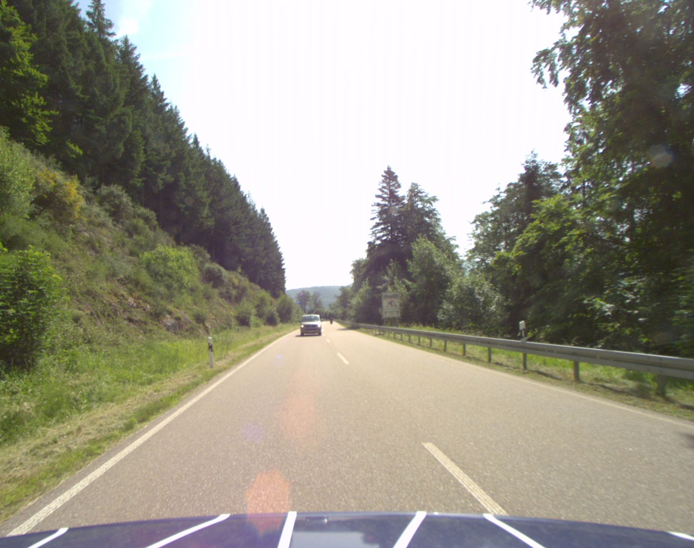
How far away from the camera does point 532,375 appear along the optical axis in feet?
33.1

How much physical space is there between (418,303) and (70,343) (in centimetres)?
4325

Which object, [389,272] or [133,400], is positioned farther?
[389,272]

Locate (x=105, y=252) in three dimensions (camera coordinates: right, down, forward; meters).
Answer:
(-14.63, -1.35, 21.55)

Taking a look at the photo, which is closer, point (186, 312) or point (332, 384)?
point (332, 384)

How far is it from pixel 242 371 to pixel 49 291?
5859mm

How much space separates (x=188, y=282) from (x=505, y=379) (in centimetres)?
2572

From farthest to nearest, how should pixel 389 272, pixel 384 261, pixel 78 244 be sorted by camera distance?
pixel 384 261 > pixel 389 272 > pixel 78 244

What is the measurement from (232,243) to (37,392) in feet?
224

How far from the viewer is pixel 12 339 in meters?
7.77

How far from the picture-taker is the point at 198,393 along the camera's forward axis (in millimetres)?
8487

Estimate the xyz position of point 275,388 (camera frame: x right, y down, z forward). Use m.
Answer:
(-1.73, 2.75, 8.76)

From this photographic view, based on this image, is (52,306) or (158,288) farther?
(158,288)

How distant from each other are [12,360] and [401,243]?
60.3 meters

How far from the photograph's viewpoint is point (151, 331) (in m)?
19.0

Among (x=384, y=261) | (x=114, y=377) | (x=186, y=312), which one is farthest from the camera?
(x=384, y=261)

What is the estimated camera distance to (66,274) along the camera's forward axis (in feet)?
54.1

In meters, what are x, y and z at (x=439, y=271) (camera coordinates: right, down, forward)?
(10.01, -0.08, 45.21)

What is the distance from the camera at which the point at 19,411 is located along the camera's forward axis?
607cm

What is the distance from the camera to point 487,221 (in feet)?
209

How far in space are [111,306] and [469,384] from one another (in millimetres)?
16357

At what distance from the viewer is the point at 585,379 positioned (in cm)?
1050

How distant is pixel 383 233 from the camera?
74876 mm
